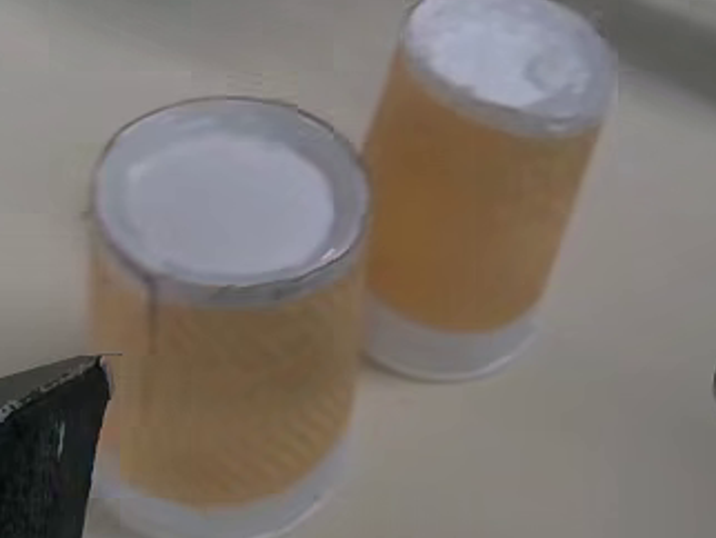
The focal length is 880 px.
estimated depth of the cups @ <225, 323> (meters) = 0.161
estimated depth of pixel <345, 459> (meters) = 0.224
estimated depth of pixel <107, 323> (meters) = 0.167
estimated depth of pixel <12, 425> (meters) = 0.073
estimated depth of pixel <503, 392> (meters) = 0.247
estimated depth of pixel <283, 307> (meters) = 0.164
